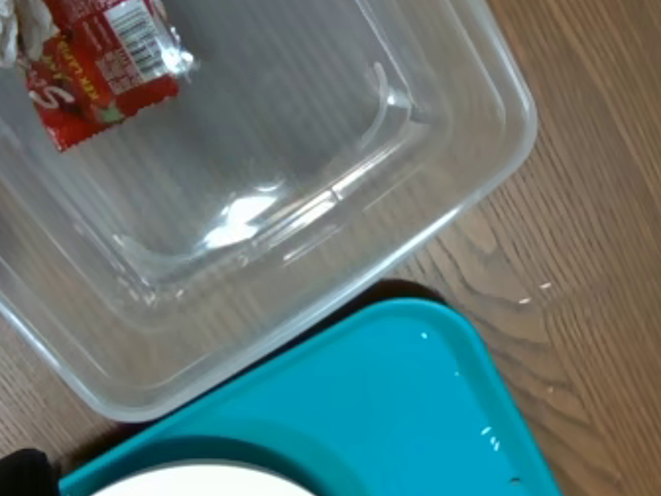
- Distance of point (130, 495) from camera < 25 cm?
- No.
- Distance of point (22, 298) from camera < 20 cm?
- No.
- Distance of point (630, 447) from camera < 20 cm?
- No.
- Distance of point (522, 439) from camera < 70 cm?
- Yes.
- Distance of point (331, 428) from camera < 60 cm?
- Yes.
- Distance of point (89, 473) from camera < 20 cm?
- No.
